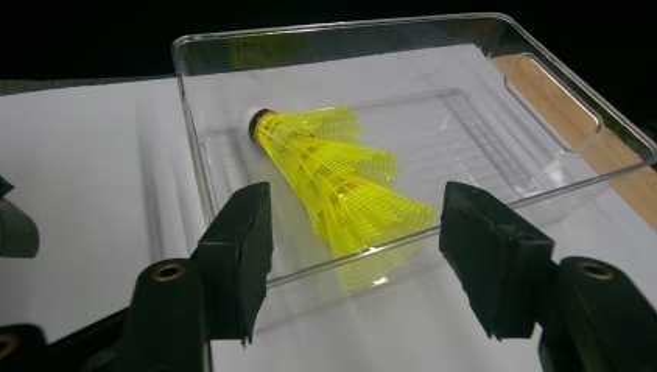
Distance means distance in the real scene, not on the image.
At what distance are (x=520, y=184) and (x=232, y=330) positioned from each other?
272 mm

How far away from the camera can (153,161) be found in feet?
0.769

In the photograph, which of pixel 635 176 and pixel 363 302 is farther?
pixel 635 176

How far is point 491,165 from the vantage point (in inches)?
11.12

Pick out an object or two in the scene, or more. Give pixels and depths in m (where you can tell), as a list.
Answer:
- clear plastic tray (545,72)
- yellow shuttlecocks (333,181): 0.185 m

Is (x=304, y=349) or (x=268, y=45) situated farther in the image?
(x=268, y=45)

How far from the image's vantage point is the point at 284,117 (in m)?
0.219

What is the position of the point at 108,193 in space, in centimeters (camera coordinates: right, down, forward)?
(-14.1, 0.5, 21.5)

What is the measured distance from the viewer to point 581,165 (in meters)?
0.302

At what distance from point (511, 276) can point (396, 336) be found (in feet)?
0.457

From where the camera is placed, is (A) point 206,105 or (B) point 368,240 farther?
(A) point 206,105

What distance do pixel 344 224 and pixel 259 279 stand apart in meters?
0.095

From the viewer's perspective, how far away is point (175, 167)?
0.770ft

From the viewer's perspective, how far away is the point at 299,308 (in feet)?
0.636

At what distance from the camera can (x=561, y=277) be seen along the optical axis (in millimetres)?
66

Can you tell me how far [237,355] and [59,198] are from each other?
14.8 centimetres

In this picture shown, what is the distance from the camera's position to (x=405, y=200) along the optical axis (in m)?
0.172

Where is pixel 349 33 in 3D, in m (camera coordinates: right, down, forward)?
(0.015, -0.107, 0.237)
